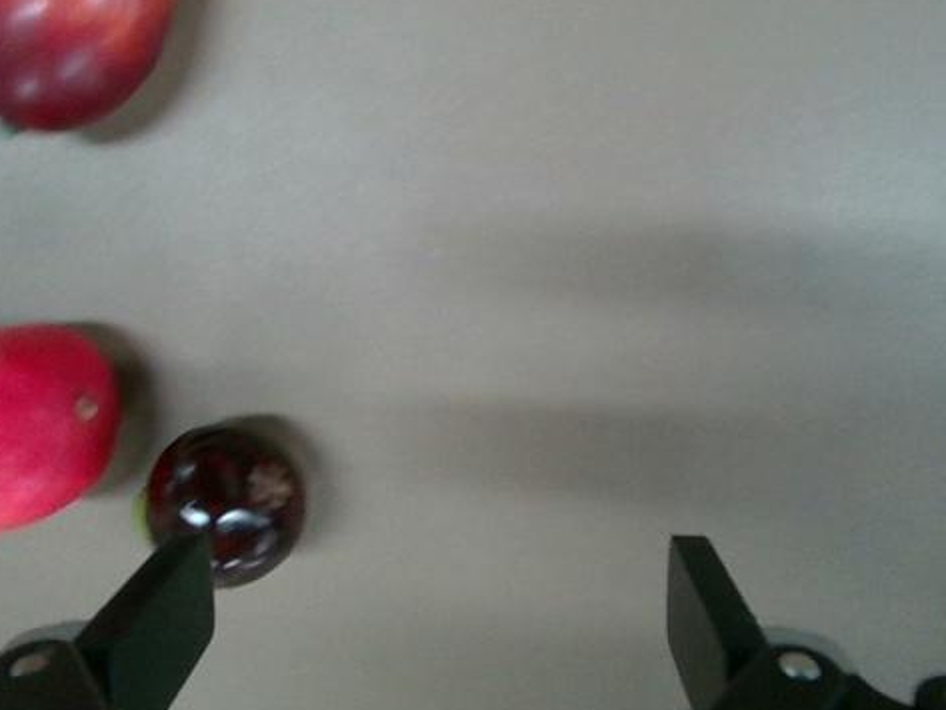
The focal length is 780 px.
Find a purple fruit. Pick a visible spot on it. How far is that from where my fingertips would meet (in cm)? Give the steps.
Where the fingertips would meet: at (439, 577), depth: about 16.4 cm
Purple fruit: at (225, 501), depth: about 27.8 cm
Ahead = object depth - fingertip depth = 27.8 - 16.4 = 11.4 cm
Right of the fingertips: about -8.4 cm
Down from the fingertips: about 1.6 cm
Straight-line distance = sqrt(ahead^2 + right^2 + down^2) = sqrt(11.4^2 + (-8.4)^2 + 1.6^2) = 14.3 cm
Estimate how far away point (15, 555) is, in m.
0.329
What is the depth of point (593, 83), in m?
0.311
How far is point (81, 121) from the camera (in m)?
0.280
